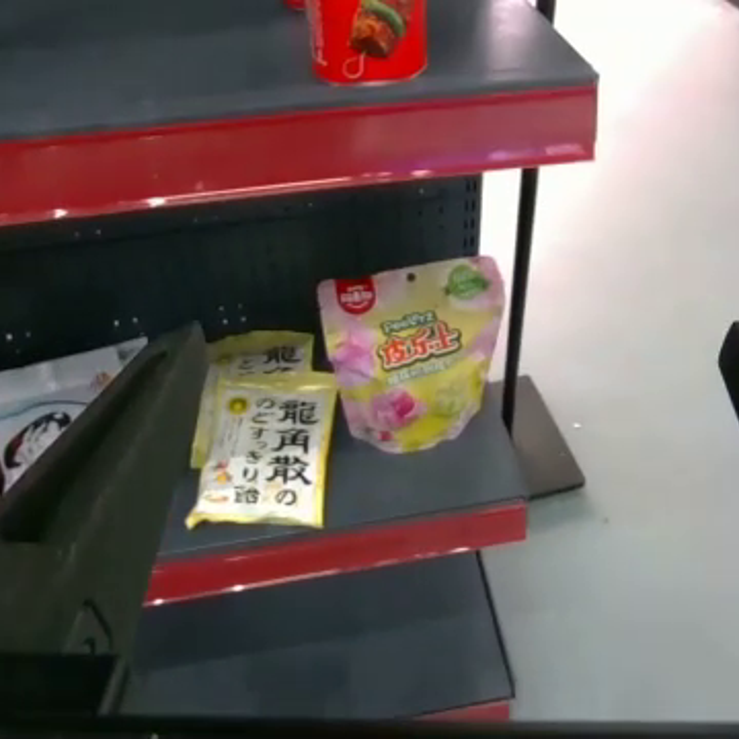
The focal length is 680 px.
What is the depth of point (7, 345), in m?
0.786
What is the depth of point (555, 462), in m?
1.307
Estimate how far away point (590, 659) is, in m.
1.089
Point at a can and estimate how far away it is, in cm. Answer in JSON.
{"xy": [366, 31], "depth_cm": 33.8}
